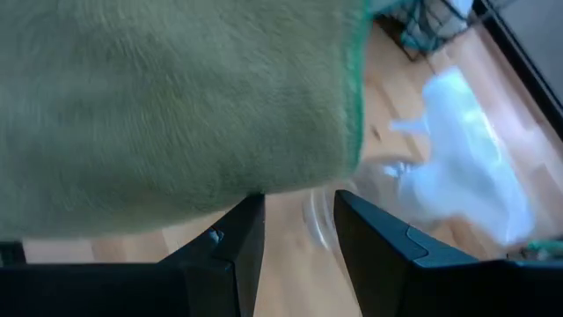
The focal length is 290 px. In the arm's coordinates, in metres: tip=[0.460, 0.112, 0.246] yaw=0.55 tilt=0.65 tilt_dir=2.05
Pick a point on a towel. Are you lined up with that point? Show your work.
Towel: pixel (176, 105)
Spot straight below the gripper: (279, 229)
Error right in the picture ≈ -0.049 m
Error up in the picture ≈ 0.035 m
Picture right, in the arm's axes = (cos(yaw), sin(yaw)) = (cos(0.55), sin(0.55)) = (0.853, 0.523)
Picture up, in the arm's axes = (-sin(yaw), cos(yaw)) = (-0.523, 0.853)
Move = error right · picture right + error up · picture up = -0.049 · (0.853, 0.523) + 0.035 · (-0.523, 0.853) = (-0.060, 0.004) m
New position = tip + move = (0.460, 0.112) + (-0.060, 0.004) = (0.400, 0.116) m
Length of the move = √((-0.060)² + 0.004²) = 0.060 m
Lined up (within 0.02 m)? 0.060 ≥ 0.02, so no
